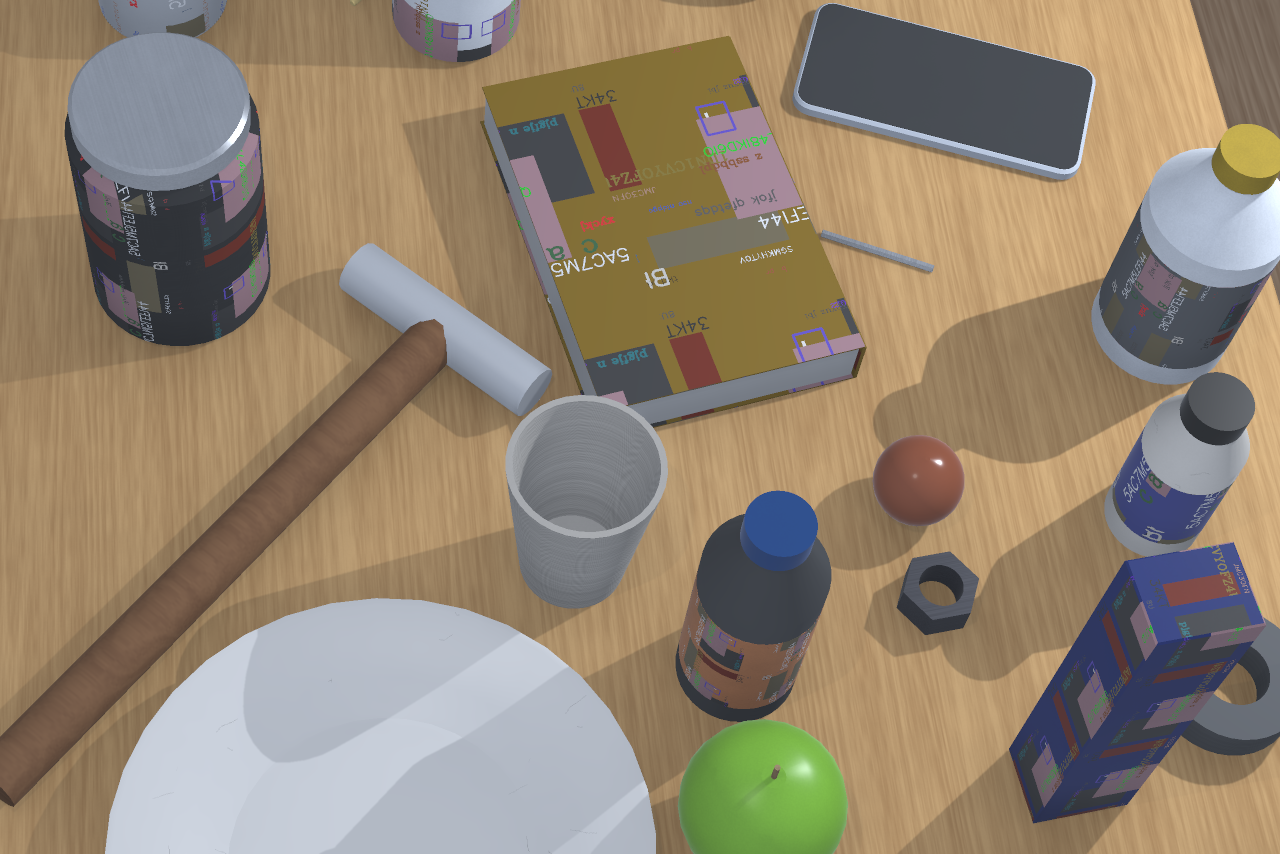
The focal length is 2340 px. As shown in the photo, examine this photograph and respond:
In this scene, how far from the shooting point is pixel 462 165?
1.19 meters

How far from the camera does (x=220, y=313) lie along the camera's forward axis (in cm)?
109.9

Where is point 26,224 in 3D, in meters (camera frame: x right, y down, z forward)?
(-0.300, -0.099, 1.145)

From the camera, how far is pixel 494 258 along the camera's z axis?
1161mm

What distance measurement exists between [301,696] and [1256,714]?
42.8cm

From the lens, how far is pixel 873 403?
3.739 ft

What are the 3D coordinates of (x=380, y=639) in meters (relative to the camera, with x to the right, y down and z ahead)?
(-0.115, 0.094, 1.035)

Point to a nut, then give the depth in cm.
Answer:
(946, 575), 108.7 cm

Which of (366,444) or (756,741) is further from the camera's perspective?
(366,444)

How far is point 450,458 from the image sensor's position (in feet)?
3.62

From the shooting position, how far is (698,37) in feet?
4.07

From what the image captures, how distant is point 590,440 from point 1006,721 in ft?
0.75

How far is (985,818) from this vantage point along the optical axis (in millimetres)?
1038

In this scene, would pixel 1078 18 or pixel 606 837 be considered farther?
pixel 1078 18

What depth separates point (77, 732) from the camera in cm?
100.1

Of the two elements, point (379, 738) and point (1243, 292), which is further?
point (1243, 292)

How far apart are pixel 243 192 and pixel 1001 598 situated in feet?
1.30

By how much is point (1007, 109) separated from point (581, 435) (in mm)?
335

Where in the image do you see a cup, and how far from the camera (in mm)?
[582,490], 1073 mm
